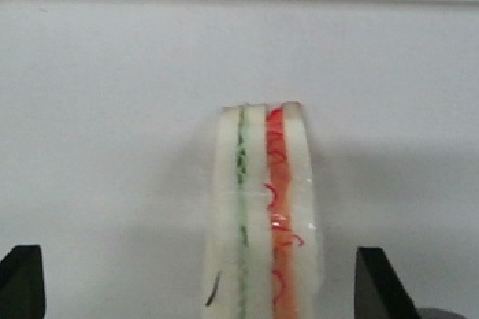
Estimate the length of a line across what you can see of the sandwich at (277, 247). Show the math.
Real size ~ 5.7 cm
Endpoints: (205, 247), (319, 247)
Size in the image = 319 - 205 = 114 px
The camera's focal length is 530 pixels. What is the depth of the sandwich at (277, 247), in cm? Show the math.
Depth = focal length * real size / size in the image = 530 * 5.7 / 114 = 26.5 cm
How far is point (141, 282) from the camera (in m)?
0.323
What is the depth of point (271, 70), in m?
0.316
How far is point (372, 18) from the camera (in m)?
0.315
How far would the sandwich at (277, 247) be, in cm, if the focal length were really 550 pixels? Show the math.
Depth = focal length * real size / size in the image = 550 * 5.7 / 114 = 27.5 cm
